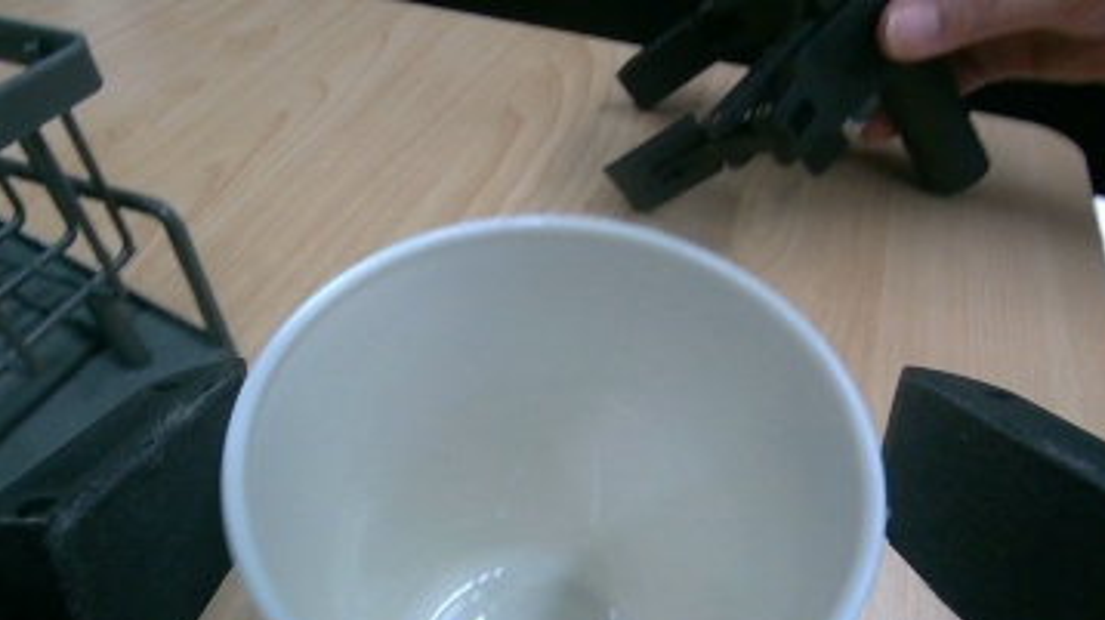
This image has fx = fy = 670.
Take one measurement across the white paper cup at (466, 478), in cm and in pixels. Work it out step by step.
True span ~ 6.5 cm
Edge pixels: (223, 478), (881, 478)
Span in pixels = 881 - 223 = 658 px
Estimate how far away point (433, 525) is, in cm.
13.0
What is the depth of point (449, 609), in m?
0.141
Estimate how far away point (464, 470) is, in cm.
12.6
